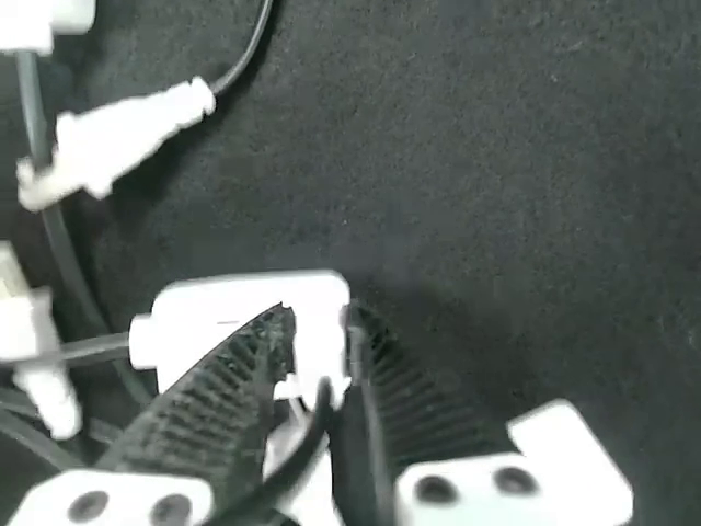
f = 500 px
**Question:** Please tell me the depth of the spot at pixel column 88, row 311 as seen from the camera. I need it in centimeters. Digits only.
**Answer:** 14.4

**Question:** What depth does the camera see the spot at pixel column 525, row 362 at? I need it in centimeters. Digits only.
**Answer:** 14.6

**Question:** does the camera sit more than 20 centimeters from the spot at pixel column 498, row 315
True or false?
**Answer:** False

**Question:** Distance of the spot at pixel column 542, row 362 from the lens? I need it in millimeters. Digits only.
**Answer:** 146

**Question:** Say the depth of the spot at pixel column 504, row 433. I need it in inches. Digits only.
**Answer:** 3.5

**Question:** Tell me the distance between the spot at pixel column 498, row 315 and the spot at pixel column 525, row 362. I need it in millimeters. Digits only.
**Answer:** 16

